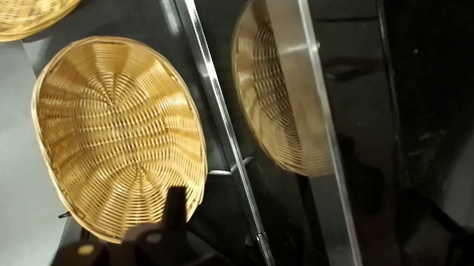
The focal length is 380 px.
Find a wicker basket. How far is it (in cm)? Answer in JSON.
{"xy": [116, 119], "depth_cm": 44.0}
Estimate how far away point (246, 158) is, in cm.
45.3
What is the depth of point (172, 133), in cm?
44.5
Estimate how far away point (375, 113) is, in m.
0.154
